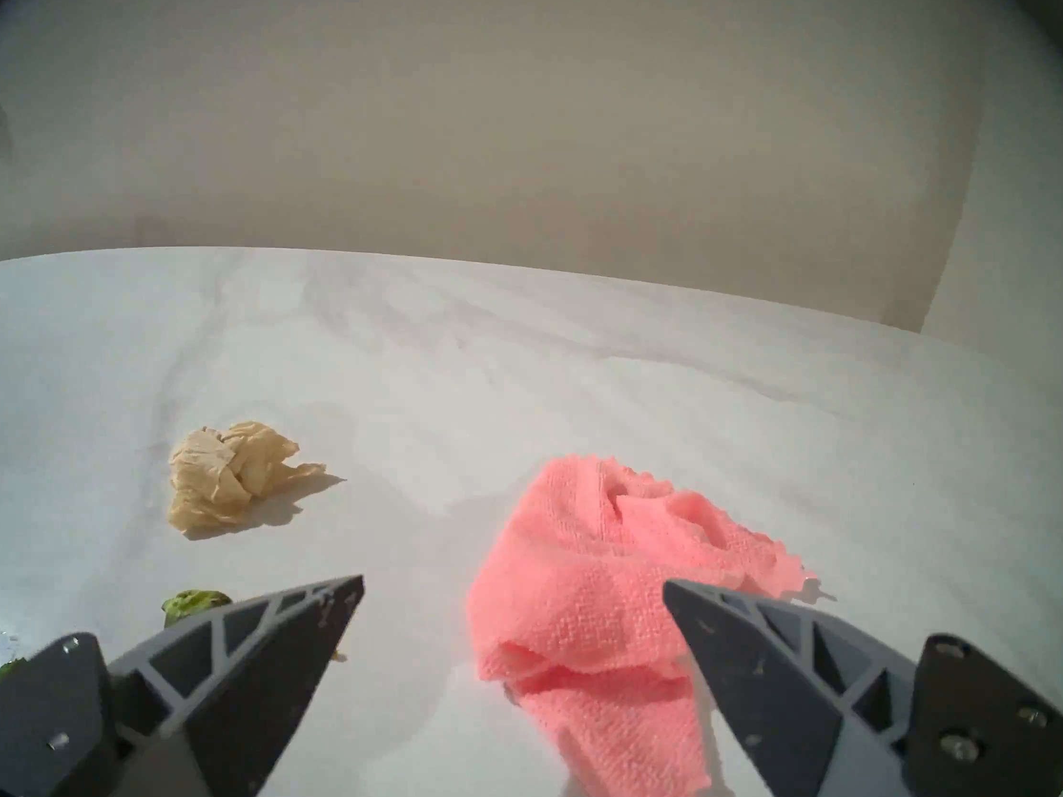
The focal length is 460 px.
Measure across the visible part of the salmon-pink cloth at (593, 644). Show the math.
True span ≈ 9.2 cm
Opposite edges: (473, 585), (692, 693)
Span in the image = √((692 − 473)² + (693 − 585)²) = 244 px
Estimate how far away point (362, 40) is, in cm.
65.0
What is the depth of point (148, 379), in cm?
32.1
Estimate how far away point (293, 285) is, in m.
0.538
